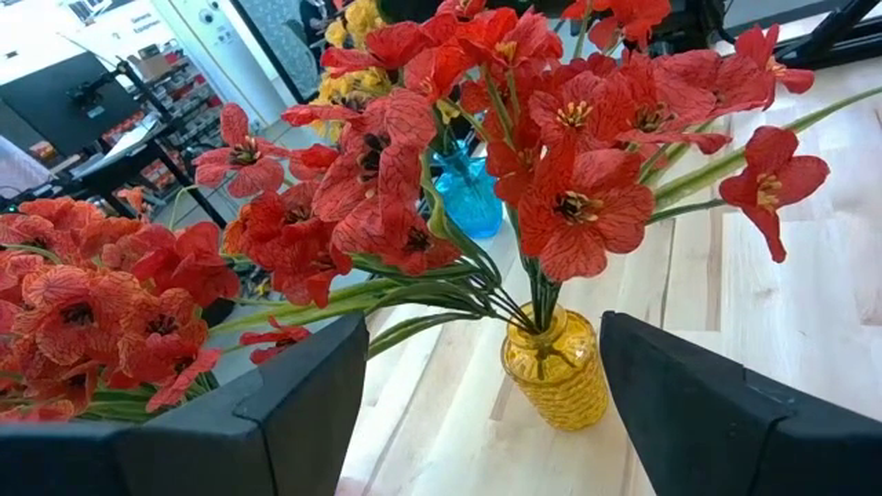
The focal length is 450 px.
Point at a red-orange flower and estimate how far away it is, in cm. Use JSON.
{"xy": [245, 159], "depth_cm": 15.3}
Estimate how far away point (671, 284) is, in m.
0.421
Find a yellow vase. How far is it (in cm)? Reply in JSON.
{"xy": [553, 365], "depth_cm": 31.4}
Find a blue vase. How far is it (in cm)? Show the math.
Position in the image: (463, 185)
Endpoints: (452, 152), (489, 236)
Size in pixels = √((489 − 452)² + (236 − 152)²) = 92 px
Real size ≈ 12.5 cm
Depth = focal length × real size ÷ size in pixels = 450 × 12.5 ÷ 92 = 61.1 cm
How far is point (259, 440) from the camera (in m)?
0.058
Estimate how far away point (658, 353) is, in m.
0.082
